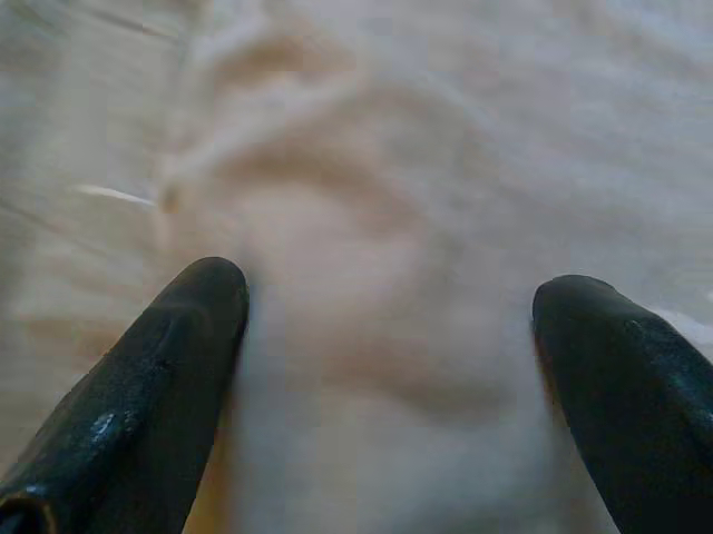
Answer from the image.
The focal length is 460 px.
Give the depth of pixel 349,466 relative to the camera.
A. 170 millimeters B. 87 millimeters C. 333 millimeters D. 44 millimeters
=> B
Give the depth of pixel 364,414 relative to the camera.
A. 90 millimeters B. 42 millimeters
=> A
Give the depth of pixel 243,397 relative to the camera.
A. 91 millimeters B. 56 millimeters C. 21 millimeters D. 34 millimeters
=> A
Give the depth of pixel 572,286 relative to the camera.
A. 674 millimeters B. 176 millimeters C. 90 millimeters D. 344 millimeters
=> C
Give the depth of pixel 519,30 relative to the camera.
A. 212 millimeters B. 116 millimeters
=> B
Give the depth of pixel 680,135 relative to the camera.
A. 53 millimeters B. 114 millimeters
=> B
